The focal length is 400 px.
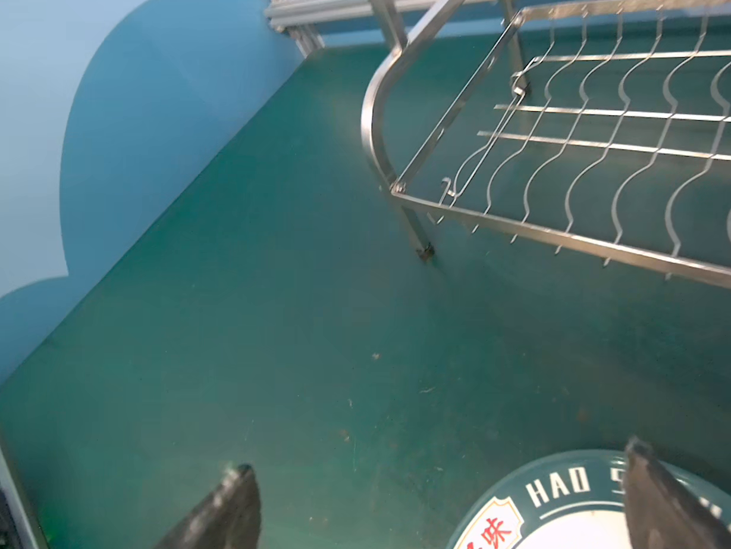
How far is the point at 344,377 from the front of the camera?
0.355 metres

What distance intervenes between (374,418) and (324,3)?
633 millimetres

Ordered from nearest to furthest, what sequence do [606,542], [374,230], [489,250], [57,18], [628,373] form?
[606,542] < [628,373] < [489,250] < [374,230] < [57,18]

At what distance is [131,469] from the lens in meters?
0.416

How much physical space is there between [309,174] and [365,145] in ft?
0.910

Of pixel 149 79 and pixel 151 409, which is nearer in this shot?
pixel 151 409

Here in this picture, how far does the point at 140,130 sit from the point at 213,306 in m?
0.334

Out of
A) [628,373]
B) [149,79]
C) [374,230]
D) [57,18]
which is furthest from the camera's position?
[149,79]

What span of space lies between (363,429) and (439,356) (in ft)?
0.260

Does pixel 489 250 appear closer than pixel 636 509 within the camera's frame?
No

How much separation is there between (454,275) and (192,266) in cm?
37.3

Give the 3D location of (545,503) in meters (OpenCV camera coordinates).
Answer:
(0.107, 0.126, 0.226)

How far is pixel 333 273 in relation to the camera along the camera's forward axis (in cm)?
43.4

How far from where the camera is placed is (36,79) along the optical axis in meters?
0.581

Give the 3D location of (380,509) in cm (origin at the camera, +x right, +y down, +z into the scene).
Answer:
(1.3, 15.0, 28.1)

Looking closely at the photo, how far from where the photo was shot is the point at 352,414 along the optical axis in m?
0.332

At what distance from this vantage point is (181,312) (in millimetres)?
523

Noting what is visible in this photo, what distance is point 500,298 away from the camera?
321mm

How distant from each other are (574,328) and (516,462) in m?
0.098

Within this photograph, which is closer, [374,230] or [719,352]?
[719,352]

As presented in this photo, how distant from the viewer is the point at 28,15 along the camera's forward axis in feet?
1.842

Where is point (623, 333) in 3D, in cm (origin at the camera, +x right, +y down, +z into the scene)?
(18.2, 3.9, 25.8)

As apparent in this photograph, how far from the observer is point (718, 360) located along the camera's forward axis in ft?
0.725
